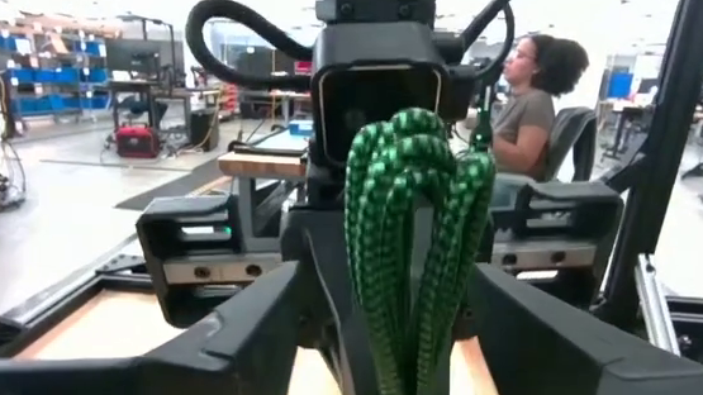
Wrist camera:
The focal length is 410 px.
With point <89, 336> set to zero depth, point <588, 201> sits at -0.317 meters.
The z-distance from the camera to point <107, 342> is 0.471 meters.
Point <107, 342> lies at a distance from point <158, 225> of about 0.384 meters.
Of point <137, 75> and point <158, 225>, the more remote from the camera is point <137, 75>.
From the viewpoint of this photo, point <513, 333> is 0.081 meters away.
